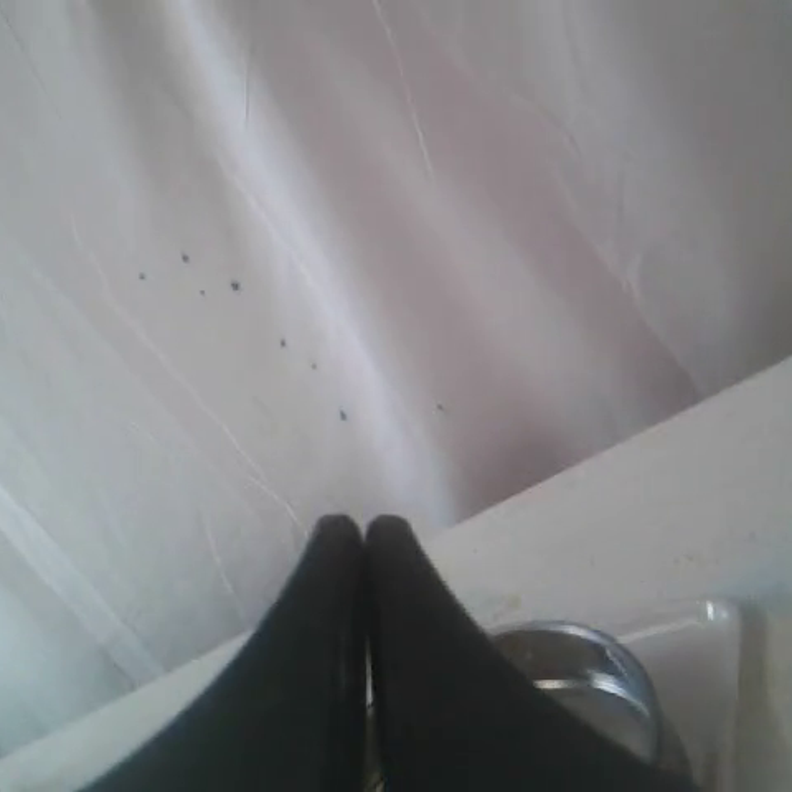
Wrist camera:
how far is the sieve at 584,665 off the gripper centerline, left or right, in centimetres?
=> right by 12.9 cm
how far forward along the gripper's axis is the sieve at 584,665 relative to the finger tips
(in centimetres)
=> around 25.3 cm
